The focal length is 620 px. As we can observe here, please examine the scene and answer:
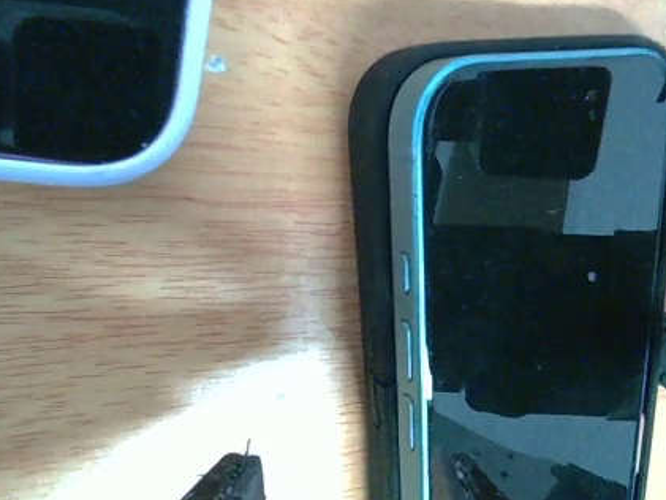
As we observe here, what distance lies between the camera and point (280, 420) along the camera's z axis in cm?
12.0

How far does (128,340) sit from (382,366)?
45 mm

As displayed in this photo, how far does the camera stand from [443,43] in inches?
4.42

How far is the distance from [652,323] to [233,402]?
0.10m

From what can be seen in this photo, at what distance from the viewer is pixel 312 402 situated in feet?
0.40

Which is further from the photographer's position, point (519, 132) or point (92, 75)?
point (519, 132)

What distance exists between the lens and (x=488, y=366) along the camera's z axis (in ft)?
0.39

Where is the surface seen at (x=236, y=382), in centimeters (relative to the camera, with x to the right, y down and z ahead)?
(-1.8, 2.5, 11.5)

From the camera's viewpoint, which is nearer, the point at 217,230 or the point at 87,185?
the point at 87,185

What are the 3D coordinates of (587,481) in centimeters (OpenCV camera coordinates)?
(6.0, 5.5, 14.3)

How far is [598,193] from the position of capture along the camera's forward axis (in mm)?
123

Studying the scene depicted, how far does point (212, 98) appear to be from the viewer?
0.10m

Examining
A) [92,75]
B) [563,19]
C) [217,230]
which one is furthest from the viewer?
[563,19]

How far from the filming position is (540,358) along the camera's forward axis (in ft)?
0.41

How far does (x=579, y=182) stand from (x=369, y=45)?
0.158 ft

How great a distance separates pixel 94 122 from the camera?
0.278ft

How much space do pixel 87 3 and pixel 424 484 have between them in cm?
9.5

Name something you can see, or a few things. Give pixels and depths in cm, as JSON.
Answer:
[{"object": "black phone case", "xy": [377, 290], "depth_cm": 11.1}]
